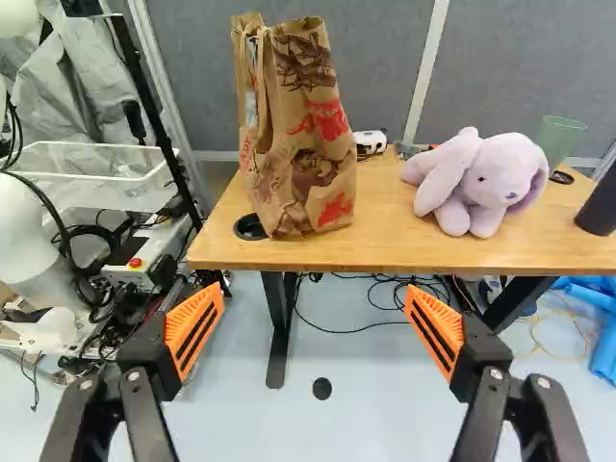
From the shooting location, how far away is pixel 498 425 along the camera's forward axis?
84 millimetres

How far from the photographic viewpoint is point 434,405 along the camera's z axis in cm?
81.1

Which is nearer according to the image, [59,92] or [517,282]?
[517,282]

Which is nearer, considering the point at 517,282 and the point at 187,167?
the point at 517,282

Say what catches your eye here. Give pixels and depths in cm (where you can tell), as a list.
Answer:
- grey partition [385,47]: 70.4 cm
- brown paper bag [310,145]: 32.6 cm
- green cup [557,141]: 51.7 cm
- wooden table [385,222]: 49.7 cm
- lilac plush rabbit [493,178]: 38.1 cm
- black cup [601,202]

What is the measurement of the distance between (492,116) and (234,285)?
4.461 feet

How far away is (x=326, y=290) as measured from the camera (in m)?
1.209

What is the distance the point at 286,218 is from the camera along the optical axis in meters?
0.404

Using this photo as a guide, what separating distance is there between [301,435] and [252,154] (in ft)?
2.863

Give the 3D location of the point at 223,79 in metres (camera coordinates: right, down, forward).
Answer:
(-0.309, -0.538, 0.762)

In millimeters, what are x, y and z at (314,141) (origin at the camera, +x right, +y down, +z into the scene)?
(-3, -138, 321)

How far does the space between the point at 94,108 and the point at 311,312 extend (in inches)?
64.37

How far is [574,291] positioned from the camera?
1046 millimetres

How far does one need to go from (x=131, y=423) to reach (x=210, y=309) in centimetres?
7.7

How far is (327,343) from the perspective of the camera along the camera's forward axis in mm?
994

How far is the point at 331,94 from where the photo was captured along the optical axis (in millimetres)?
265

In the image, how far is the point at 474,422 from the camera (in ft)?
0.279

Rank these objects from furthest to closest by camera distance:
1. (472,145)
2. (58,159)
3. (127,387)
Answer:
(58,159) → (472,145) → (127,387)
